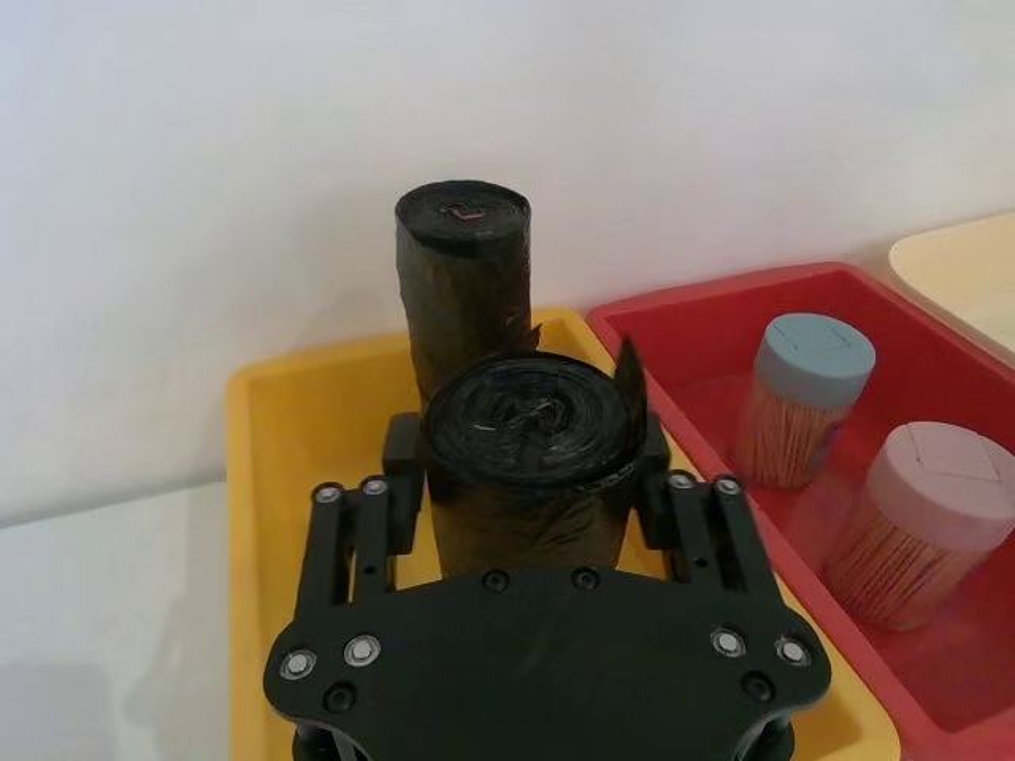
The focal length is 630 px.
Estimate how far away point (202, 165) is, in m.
0.26
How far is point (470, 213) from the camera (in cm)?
21.2
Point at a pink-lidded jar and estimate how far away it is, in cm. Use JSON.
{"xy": [936, 511], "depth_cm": 22.1}
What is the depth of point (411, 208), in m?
0.22
